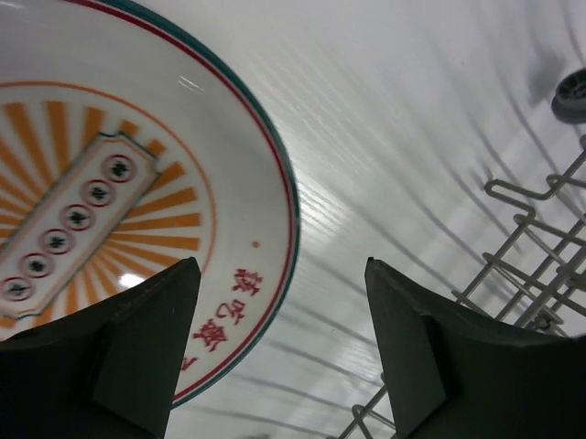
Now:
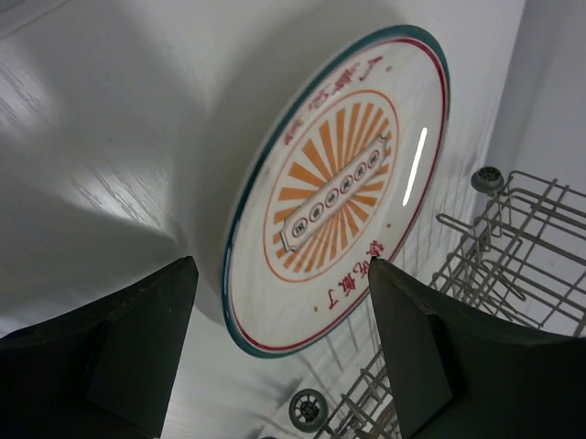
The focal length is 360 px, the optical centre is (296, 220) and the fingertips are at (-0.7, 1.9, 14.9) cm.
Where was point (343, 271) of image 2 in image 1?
[199, 318]
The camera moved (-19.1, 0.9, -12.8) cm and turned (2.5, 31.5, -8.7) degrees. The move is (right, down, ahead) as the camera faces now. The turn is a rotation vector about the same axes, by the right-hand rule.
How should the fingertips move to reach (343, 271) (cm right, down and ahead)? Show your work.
Same point in image 1: (199, 318)
Lens distortion: small
Without the rotation = (199, 318) rotated by (-2.5, -31.5, 8.7) degrees = (-114, 339)
Shift in x = -114 - 343 = -457 px
Pixels from centre = -114 - 296 = -410 px
Depth = (focal length * move right - pixels from centre * move ahead) / shift = (360 * (-19.1) - (-410) * (-12.8)) / (-457) = (-6876 - 5248) / (-457) = -12124 / (-457) = 26.5 cm
Right of the camera = (x - centre x) * depth / focal length = (343 - 296) * 26.5 / 360 = 3.5 cm
Down from the camera = (y - centre y) * depth / focal length = (271 - 220) * 26.5 / 360 = 3.8 cm
Offset = (right, down, depth) - fingertips = (3.5, 3.8, 26.5) - (-0.7, 1.9, 14.9) = (4.2, 1.9, 11.6) cm
Between the fingers? no
